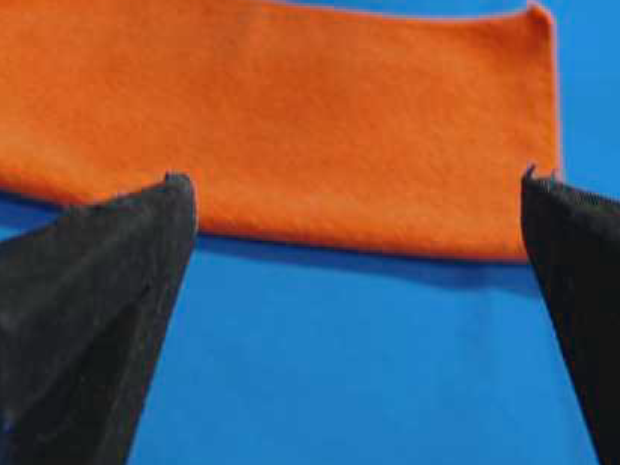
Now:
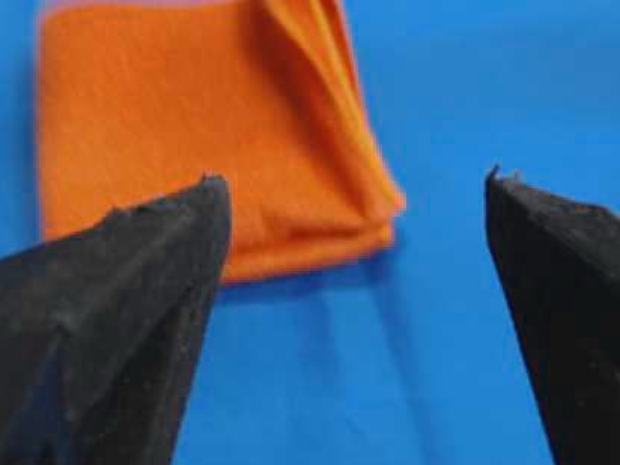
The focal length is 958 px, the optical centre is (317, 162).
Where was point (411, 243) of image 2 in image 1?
hidden
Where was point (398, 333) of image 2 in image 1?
[545, 341]
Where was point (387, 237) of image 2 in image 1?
hidden
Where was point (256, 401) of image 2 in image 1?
[397, 373]
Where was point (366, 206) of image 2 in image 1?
hidden
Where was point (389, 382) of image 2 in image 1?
[531, 385]
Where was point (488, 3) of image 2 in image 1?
out of view
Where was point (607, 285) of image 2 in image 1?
on the gripper
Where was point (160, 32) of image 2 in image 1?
[350, 23]
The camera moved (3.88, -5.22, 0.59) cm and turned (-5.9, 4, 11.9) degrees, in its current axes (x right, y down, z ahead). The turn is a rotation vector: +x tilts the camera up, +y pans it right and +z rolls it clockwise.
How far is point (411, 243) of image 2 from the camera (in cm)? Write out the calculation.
Match in image 1: hidden, so can't triangulate
Depth ≈ 39.6 cm
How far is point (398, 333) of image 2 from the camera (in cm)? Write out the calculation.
Match in image 1: (545, 341)
Lens distortion: small
Without the rotation = (545, 341) rotated by (5.9, -4, -11.9) degrees = (495, 197)
Shift in y = 197 - 333 = -136 px
Pixels from centre = 197 - 162 = 35 px
Depth = (focal length · move down - pixels from centre · move ahead) / shift = (958 · (-5.22) - 35 · 0.59) / (-136) = (-5000.76 - 20.65) / (-136) = -5021.41 / (-136) = 36.9 cm
